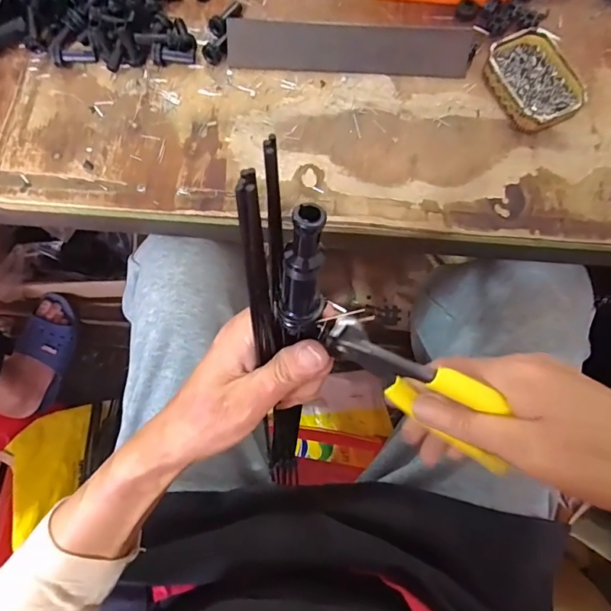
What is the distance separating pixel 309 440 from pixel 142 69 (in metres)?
0.793

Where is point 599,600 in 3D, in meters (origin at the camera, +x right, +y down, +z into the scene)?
(0.485, 0.487, 0.745)

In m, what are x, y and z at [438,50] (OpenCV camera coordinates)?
(0.119, -0.230, 0.406)

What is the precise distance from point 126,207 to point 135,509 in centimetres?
24.4

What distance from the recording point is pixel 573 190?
0.378 meters

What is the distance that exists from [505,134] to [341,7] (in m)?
0.202

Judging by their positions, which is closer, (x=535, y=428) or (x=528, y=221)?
(x=535, y=428)

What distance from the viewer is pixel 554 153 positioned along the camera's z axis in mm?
389

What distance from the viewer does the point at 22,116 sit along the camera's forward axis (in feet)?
1.367

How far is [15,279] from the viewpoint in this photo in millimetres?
918

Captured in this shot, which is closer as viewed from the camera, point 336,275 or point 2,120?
point 2,120

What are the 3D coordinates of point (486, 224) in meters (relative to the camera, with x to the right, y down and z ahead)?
(0.151, -0.067, 0.376)

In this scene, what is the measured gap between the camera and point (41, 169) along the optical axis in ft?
1.321

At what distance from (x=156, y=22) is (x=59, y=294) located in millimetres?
675

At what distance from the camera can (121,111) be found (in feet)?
1.354

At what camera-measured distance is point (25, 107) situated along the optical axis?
41.9 cm

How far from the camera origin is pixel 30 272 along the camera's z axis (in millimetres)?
930

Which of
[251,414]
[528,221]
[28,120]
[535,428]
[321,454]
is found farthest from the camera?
[321,454]

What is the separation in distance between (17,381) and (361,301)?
0.750 meters

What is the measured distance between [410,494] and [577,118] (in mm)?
370

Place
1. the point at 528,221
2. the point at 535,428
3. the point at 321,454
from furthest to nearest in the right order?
the point at 321,454, the point at 528,221, the point at 535,428

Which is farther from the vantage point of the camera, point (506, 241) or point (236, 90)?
point (236, 90)

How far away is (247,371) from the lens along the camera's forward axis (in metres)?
0.250
